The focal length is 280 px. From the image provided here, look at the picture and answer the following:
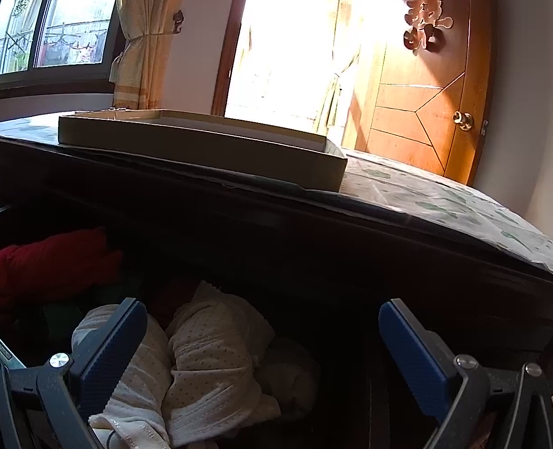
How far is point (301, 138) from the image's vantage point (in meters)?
0.314

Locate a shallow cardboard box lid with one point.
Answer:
[205,147]

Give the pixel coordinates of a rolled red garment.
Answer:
[45, 266]

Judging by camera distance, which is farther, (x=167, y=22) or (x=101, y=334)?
(x=167, y=22)

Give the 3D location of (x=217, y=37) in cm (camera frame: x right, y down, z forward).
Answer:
(-21.5, -70.3, 86.4)

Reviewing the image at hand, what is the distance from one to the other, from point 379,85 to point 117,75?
1060mm

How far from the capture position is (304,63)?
6.429 feet

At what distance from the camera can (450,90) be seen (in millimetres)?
708

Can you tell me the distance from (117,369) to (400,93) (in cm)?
117.6

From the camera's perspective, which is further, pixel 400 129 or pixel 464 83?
pixel 400 129

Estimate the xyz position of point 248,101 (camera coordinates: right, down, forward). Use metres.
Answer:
(-0.210, -0.950, 2.020)

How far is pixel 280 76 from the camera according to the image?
6.486ft

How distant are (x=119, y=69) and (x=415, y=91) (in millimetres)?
1074

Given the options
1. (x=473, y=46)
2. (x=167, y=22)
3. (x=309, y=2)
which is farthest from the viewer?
(x=309, y=2)

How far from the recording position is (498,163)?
58.6 cm

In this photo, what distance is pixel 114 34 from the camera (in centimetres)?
77.2

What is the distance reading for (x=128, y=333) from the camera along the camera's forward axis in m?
0.077

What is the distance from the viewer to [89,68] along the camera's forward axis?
31.44 inches

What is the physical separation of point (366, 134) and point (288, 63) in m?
1.172
